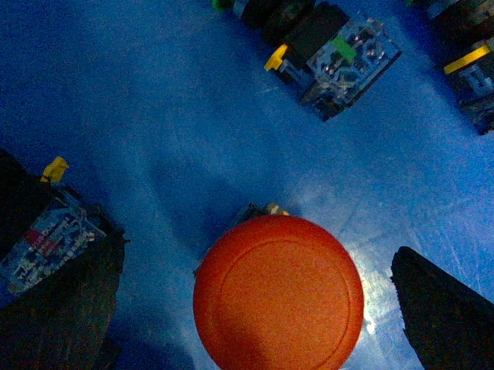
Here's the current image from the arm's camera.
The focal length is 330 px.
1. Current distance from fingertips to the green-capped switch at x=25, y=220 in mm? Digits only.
82
